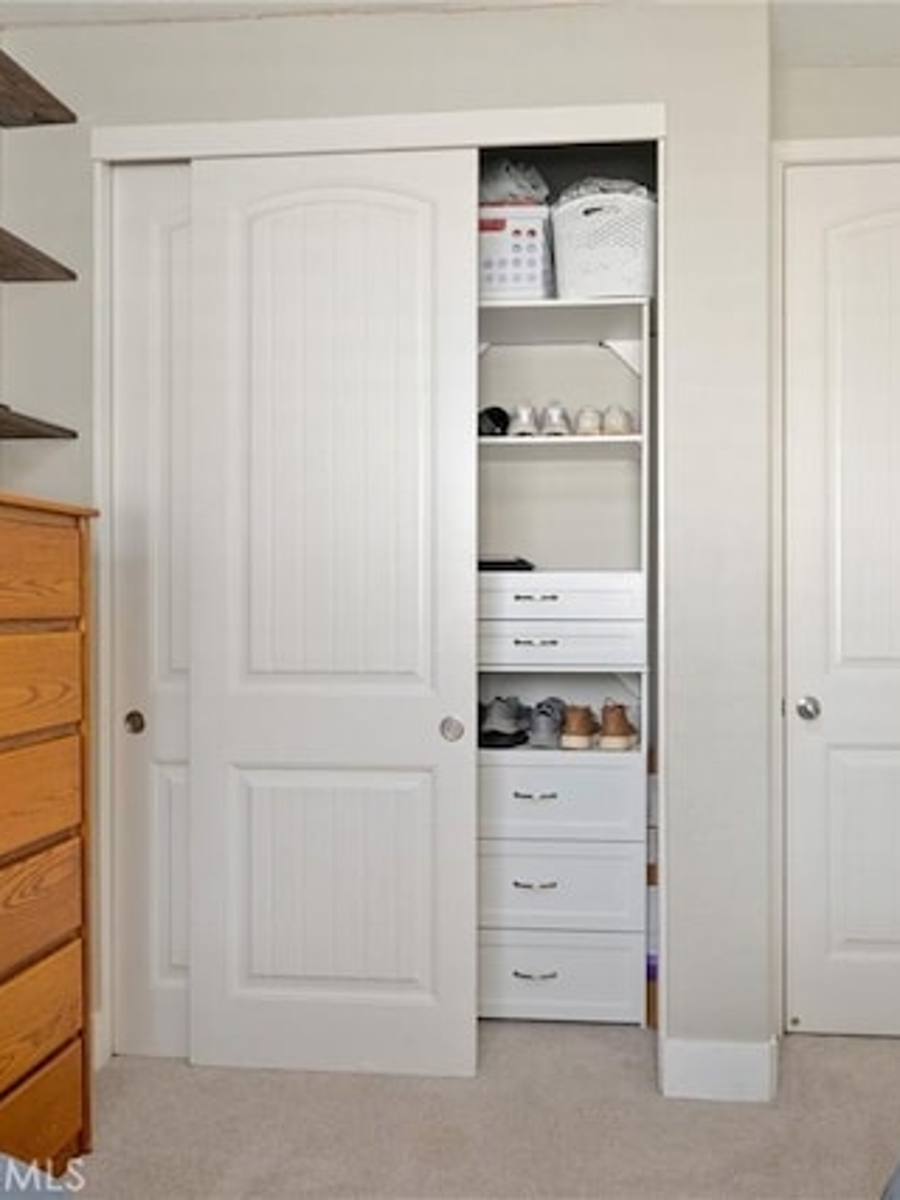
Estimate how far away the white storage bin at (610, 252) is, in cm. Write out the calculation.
Edge pixels: (603, 192), (603, 299)
Physical size ≈ 27.5 cm
Apparent size = 299 - 192 = 107 px
Focal length ≈ 880 px
Depth = focal length × physical size / apparent size = 880 × 27.5 / 107 = 226.2 cm
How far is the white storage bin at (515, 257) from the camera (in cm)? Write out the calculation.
Edge pixels: (514, 204), (514, 299)
Physical size ≈ 24.8 cm
Apparent size = 299 - 204 = 95 px
Depth = focal length × physical size / apparent size = 880 × 24.8 / 95 = 229.7 cm
